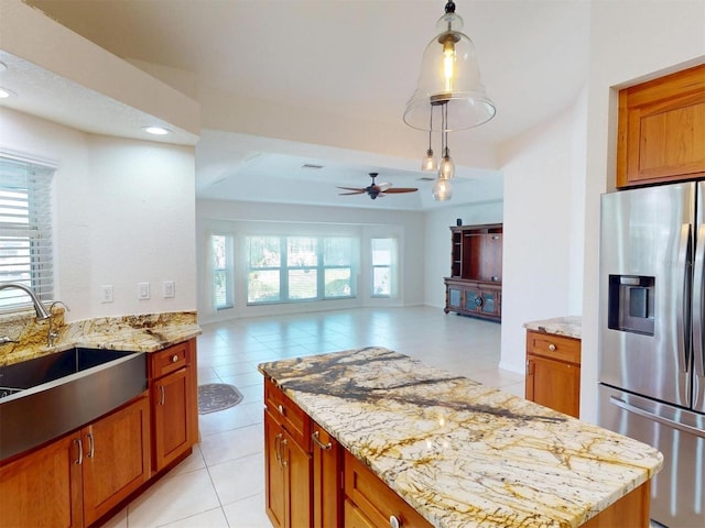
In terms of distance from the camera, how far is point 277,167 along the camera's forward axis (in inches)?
245

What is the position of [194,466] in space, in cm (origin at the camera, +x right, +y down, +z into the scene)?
(-110, 141, 259)

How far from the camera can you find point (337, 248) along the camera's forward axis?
31.3 ft

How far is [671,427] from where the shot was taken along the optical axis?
1.88 meters

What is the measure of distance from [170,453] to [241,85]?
2711 mm

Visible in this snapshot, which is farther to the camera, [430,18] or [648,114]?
[430,18]

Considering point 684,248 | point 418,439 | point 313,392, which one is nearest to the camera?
point 418,439

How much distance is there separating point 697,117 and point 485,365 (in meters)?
3.59

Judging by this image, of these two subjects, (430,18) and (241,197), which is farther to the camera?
(241,197)

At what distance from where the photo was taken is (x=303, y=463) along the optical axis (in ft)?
4.79

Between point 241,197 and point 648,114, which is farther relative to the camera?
point 241,197

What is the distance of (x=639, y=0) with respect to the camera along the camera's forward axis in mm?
1973

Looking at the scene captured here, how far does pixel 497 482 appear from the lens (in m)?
0.93

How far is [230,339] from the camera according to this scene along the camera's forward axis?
20.2 ft

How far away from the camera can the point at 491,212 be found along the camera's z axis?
8133 millimetres

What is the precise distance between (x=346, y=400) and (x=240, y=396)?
274cm

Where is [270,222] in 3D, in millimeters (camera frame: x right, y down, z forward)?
(-1839, -926, 8375)

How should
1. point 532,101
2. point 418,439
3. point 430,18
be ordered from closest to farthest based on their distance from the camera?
point 418,439, point 430,18, point 532,101

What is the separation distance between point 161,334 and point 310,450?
163cm

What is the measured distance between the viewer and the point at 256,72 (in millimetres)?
2805

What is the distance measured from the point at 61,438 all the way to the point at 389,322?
250 inches

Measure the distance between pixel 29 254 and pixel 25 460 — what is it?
1361mm

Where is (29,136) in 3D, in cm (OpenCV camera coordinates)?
(-197, -78, 228)
